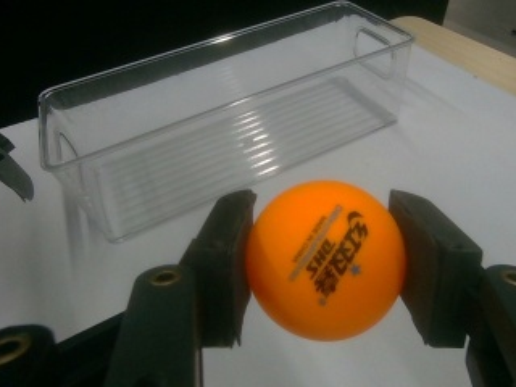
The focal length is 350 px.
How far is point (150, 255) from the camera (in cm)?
23.4
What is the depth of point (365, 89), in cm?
26.1
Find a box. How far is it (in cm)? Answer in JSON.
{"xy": [186, 124], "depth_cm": 21.0}
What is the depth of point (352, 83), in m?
0.250
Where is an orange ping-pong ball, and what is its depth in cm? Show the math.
Position in the image: (324, 253)
Edges: (325, 181), (325, 339)
Apparent span = 339 - 181 = 158 px
Real span ~ 3.6 cm
Depth = focal length * real span / apparent span = 350 * 3.6 / 158 = 8.0 cm
